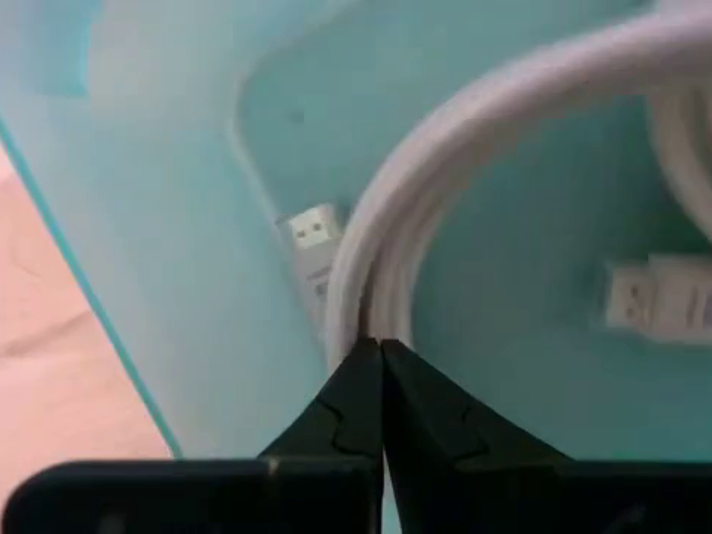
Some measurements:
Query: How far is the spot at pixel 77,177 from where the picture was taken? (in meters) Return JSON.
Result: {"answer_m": 0.147}
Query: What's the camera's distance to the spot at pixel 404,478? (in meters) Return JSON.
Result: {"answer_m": 0.082}
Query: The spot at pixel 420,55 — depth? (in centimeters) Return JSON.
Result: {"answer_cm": 11.8}
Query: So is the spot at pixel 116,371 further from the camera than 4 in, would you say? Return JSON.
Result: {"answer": true}
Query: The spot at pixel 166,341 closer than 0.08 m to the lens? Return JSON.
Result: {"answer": false}
